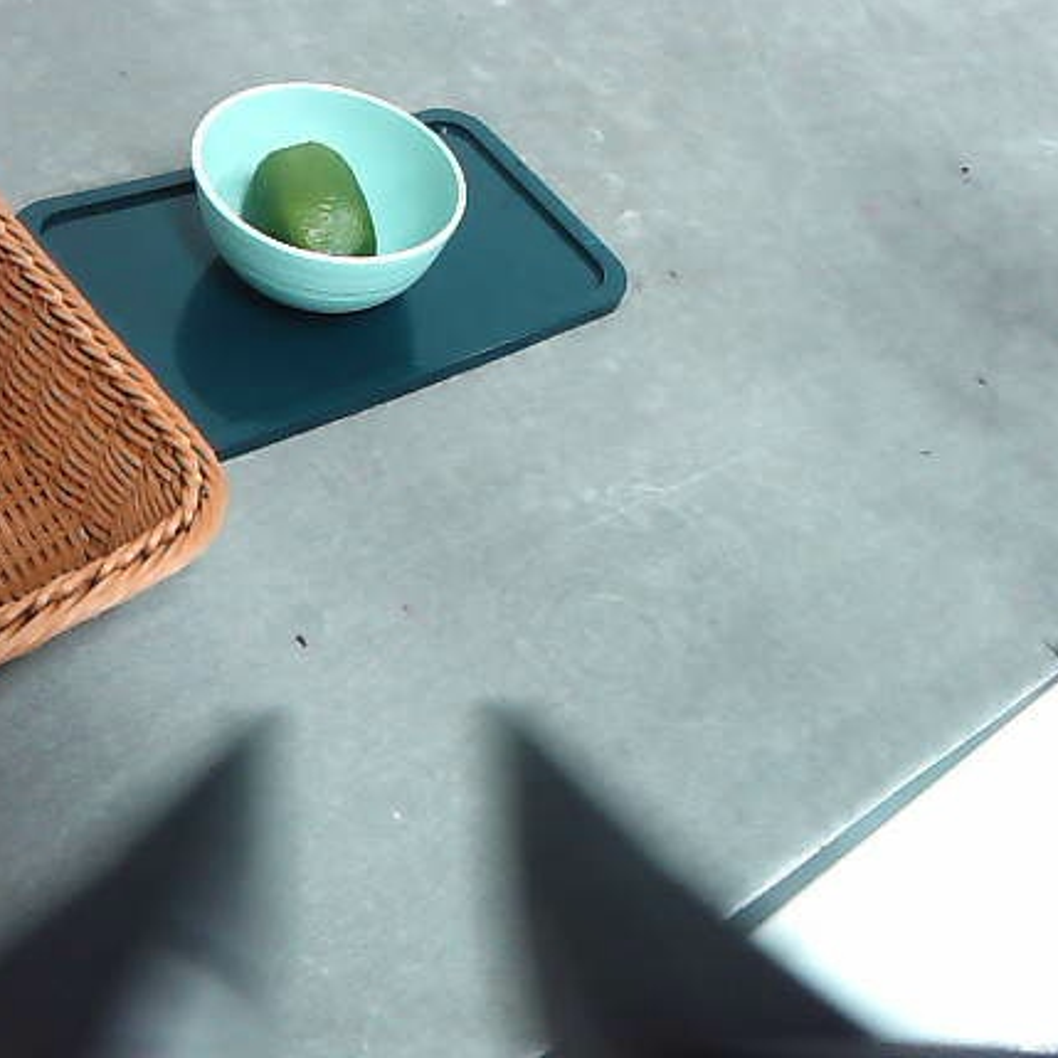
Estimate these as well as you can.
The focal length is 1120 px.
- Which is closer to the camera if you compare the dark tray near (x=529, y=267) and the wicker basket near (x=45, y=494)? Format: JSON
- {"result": "wicker basket"}
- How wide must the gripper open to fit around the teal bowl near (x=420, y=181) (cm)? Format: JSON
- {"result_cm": 11.7}
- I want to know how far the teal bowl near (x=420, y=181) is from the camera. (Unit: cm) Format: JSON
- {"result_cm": 51.1}
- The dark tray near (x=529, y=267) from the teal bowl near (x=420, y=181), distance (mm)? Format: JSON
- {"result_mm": 76}
